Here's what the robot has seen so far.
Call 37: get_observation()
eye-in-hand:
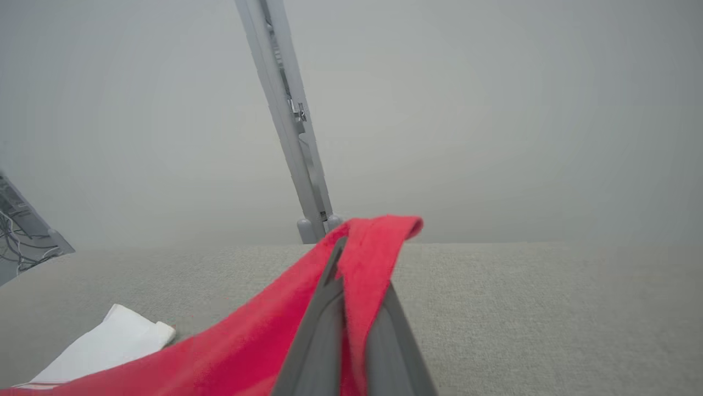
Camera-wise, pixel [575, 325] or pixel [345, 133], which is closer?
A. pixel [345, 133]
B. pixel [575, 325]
B.

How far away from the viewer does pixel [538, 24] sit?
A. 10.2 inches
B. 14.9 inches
B.

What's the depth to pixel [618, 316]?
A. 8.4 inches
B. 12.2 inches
A.

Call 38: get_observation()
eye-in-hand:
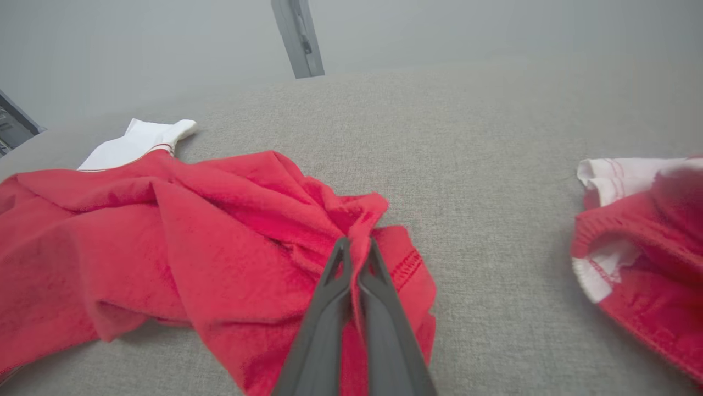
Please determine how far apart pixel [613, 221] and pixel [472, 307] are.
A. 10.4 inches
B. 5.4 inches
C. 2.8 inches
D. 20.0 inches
C.

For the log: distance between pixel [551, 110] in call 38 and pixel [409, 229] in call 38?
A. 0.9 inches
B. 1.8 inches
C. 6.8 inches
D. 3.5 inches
C.

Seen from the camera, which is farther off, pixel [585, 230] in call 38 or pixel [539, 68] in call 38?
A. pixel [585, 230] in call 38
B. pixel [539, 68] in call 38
B.

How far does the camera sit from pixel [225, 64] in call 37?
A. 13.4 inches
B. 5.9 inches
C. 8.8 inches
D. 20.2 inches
D.

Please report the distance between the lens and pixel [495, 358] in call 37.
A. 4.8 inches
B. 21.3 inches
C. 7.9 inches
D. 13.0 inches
C.

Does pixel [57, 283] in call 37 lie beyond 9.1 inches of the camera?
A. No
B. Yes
B.

